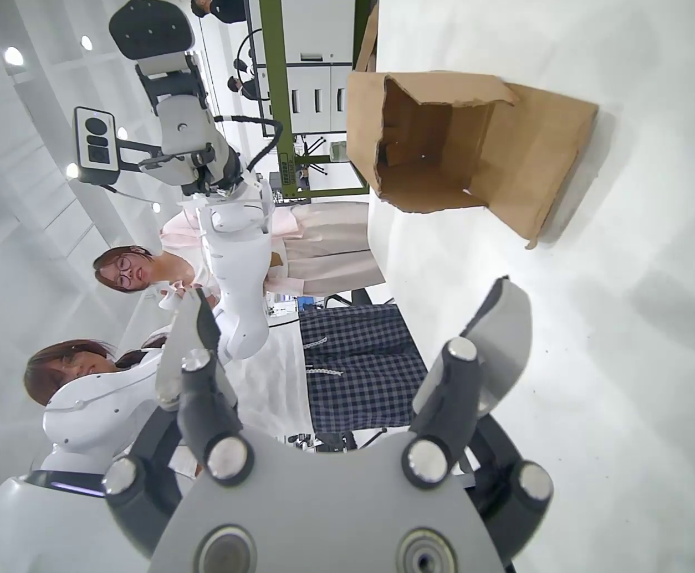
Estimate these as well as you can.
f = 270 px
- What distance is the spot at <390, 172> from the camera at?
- Roughly 24 centimetres from the viewpoint.
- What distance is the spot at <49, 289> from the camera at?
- Roughly 308 centimetres from the viewpoint.
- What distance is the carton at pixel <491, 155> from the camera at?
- Roughly 19 centimetres from the viewpoint.
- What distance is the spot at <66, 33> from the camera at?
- Roughly 305 centimetres from the viewpoint.
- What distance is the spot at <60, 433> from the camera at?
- Roughly 34 centimetres from the viewpoint.
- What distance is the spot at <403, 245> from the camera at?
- Roughly 38 centimetres from the viewpoint.
